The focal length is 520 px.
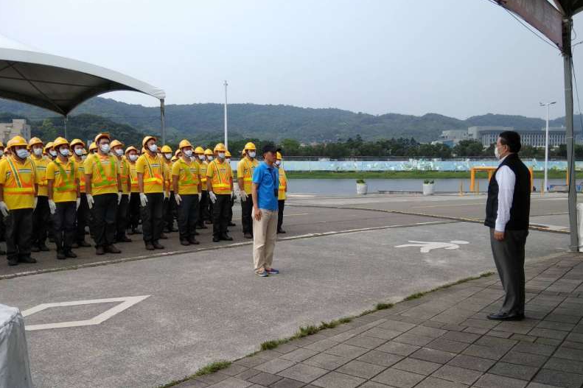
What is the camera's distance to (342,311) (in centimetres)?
608

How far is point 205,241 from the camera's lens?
458 inches

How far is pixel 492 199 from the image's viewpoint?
577 centimetres

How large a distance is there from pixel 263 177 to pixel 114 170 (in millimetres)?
3736

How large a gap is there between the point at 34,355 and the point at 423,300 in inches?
174

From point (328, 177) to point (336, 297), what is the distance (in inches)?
2128

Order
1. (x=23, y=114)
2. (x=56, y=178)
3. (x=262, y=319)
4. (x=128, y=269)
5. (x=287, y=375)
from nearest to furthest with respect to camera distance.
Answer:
1. (x=287, y=375)
2. (x=262, y=319)
3. (x=128, y=269)
4. (x=56, y=178)
5. (x=23, y=114)

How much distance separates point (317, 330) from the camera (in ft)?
17.4

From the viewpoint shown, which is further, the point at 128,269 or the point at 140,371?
the point at 128,269

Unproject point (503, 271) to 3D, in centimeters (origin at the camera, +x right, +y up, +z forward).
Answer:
(235, -86, 576)

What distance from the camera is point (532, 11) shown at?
8.18 metres

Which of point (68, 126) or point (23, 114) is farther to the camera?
point (23, 114)

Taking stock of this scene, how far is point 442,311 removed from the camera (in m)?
5.97

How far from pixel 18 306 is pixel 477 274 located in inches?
260

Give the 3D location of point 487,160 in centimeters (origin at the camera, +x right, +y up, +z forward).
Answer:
(2103, 364, 5563)

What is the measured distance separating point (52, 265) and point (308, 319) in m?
5.28

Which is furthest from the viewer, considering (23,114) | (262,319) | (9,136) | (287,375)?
(23,114)

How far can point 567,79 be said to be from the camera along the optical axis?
34.5 feet

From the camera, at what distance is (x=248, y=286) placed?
23.7 ft

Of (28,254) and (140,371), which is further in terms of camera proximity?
(28,254)

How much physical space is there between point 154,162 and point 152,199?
79cm

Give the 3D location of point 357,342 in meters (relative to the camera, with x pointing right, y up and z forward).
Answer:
(0.62, -1.40, 4.87)

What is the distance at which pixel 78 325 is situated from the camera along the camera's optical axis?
542cm
